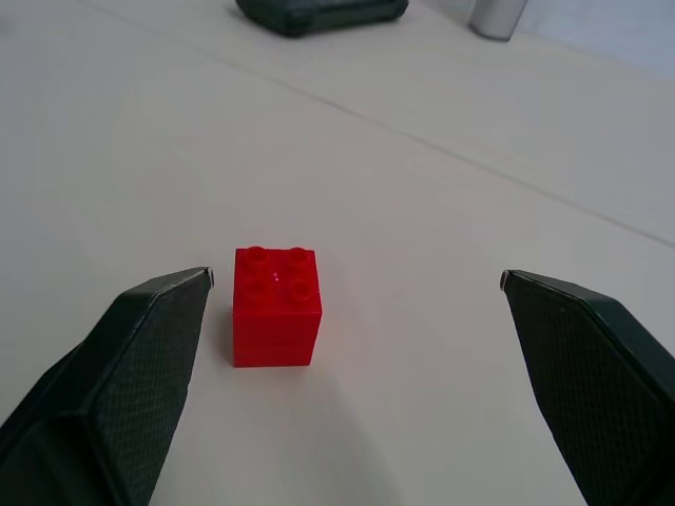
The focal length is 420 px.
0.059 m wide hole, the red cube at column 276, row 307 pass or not Yes
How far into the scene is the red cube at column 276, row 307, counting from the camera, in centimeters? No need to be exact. 14 cm
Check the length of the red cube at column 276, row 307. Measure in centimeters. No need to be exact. 5 cm
